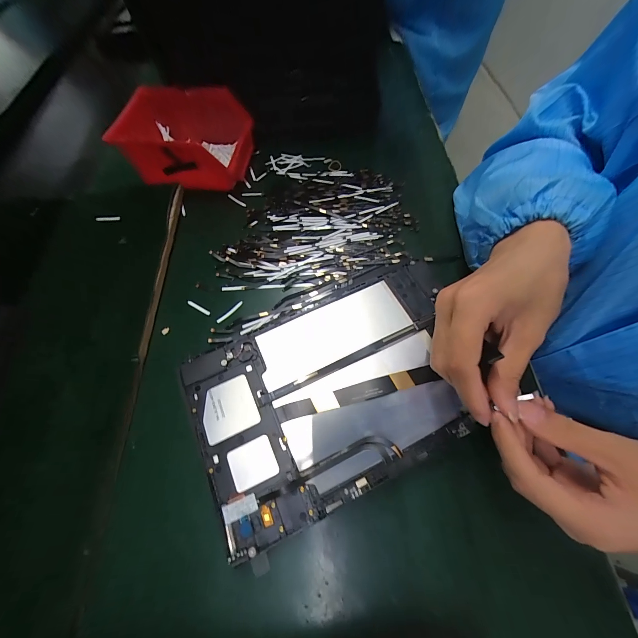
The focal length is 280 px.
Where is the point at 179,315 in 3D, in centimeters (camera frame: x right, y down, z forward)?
(-14.4, -0.3, 29.3)

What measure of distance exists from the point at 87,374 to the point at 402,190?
1.259 ft

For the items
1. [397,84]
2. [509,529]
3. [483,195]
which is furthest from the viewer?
[397,84]

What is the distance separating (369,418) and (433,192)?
28.4cm

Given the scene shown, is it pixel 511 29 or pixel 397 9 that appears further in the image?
pixel 511 29

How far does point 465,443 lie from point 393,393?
0.191 ft

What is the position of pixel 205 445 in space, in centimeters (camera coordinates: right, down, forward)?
(-8.4, 9.4, 21.1)

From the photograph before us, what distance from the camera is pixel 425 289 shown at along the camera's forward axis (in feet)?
0.85

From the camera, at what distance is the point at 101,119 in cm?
87.9

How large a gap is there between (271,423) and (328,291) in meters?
0.14

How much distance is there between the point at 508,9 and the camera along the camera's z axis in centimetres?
71.2

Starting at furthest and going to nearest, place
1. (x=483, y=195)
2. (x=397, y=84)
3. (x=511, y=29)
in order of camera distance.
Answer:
(x=511, y=29) > (x=397, y=84) > (x=483, y=195)

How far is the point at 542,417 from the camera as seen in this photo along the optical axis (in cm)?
17.5

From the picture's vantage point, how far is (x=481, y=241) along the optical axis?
242mm

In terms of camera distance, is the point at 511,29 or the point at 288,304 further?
the point at 511,29

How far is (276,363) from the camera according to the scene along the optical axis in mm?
241

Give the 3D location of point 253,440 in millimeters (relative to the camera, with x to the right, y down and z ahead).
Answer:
(-49, 90, 212)

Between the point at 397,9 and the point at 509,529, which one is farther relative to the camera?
the point at 397,9

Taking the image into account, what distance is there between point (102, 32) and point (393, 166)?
0.88 meters

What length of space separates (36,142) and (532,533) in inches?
52.20

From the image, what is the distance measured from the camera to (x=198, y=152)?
12.62 inches

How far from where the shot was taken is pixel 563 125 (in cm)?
25.3

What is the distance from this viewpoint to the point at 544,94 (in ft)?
0.89
